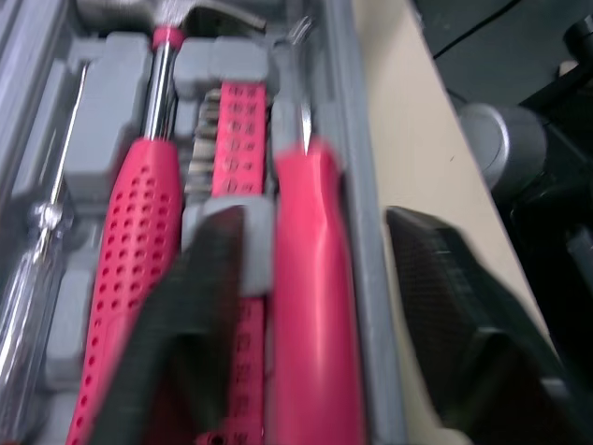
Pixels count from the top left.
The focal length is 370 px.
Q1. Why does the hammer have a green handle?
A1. The hammer's handle is actually pink, not green.

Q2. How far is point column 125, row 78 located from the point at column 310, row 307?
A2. 0.106 metres

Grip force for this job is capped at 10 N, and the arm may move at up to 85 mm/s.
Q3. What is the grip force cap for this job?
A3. The grip force is capped at 10 N.

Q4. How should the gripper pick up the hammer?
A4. Grip it firmly around the dotted handle and lift slowly, since the metal head makes one end heavy.

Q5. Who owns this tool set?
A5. I can't tell from the photo.

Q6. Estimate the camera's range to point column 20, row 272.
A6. 0.106 metres

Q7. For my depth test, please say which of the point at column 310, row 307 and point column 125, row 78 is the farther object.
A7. point column 125, row 78

